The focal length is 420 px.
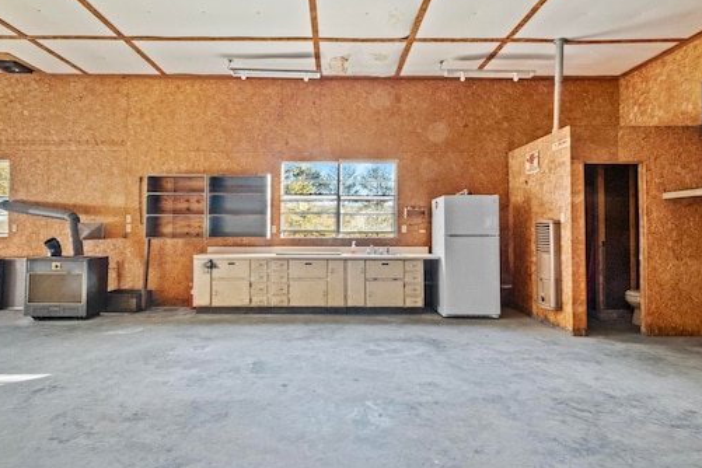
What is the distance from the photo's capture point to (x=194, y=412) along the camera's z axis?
2829mm

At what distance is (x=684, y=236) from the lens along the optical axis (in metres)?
4.89

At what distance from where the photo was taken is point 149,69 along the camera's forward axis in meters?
6.27

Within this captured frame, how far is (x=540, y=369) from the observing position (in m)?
3.77

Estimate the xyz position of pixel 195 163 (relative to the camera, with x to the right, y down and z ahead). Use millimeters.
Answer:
(-2467, -1127, 6644)

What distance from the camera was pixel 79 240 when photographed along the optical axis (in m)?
6.22

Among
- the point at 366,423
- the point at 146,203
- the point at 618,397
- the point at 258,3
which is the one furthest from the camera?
the point at 146,203

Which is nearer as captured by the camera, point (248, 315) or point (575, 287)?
point (575, 287)

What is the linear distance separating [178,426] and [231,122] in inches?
200

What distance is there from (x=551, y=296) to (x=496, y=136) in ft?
9.03

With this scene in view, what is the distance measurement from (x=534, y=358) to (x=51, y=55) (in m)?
7.11

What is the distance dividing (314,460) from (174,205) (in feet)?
17.6

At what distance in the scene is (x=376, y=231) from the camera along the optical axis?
674 centimetres

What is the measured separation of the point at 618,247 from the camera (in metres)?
6.10

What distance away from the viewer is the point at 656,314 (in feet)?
16.2

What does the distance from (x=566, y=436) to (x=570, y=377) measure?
1147 mm

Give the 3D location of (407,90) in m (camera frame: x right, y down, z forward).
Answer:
(0.89, -2.30, 6.73)

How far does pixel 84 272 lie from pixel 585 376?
19.8ft

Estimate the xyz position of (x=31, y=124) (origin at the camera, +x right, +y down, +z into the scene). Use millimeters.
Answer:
(-5052, -1744, 6562)

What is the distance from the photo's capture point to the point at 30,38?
5.20 m

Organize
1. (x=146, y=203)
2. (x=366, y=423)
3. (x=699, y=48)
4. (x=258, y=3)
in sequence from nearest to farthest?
1. (x=366, y=423)
2. (x=258, y=3)
3. (x=699, y=48)
4. (x=146, y=203)

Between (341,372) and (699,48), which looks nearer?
(341,372)
